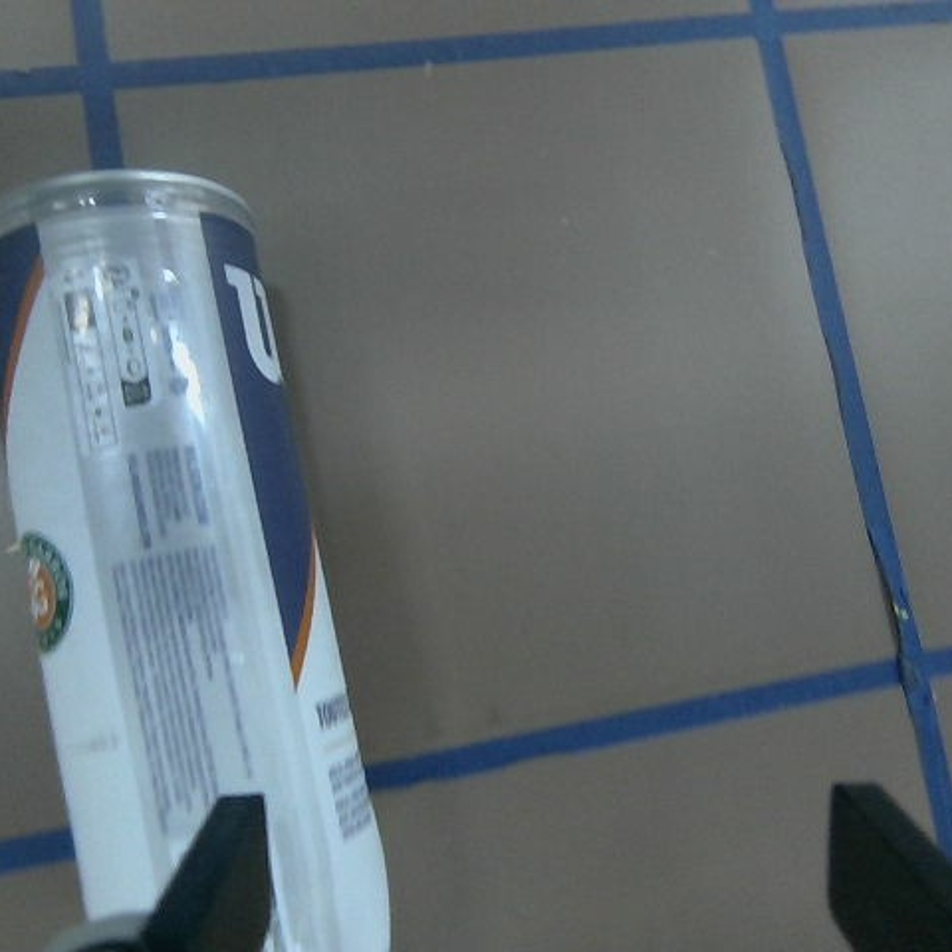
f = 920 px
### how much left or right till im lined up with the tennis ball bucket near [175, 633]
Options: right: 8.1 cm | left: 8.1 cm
left: 8.1 cm

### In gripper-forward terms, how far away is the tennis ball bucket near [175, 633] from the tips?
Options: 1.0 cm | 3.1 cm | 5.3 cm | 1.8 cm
5.3 cm

